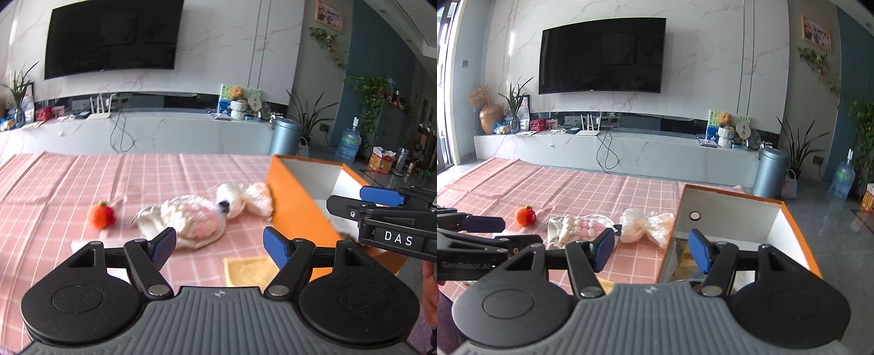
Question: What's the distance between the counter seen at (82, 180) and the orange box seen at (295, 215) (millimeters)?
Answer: The estimated distance from the orange box seen at (295, 215) to the counter seen at (82, 180) is 490 mm.

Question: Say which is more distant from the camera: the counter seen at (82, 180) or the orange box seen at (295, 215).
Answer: Comparing how far the counter seen at (82, 180) and the orange box seen at (295, 215) are from the camera, the farther is the counter.

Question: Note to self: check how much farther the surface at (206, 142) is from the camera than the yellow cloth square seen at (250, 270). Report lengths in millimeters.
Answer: The surface at (206, 142) sits deeper in the scene than the yellow cloth square seen at (250, 270), by 1367 mm.

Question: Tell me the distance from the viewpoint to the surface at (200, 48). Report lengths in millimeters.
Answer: In this image, the depth of the surface at (200, 48) is roughly 1452 mm.

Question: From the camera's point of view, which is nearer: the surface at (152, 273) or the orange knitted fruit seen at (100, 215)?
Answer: The nearer to the camera, of the surface at (152, 273) and the orange knitted fruit seen at (100, 215), is the surface at (152, 273).

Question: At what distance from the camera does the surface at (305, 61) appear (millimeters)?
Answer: From the look of it, the surface at (305, 61) is 1716 mm from the camera.

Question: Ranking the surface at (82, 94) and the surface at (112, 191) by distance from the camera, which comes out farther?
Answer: From the camera's viewpoint, the farther of the surface at (82, 94) and the surface at (112, 191) is the surface at (82, 94).

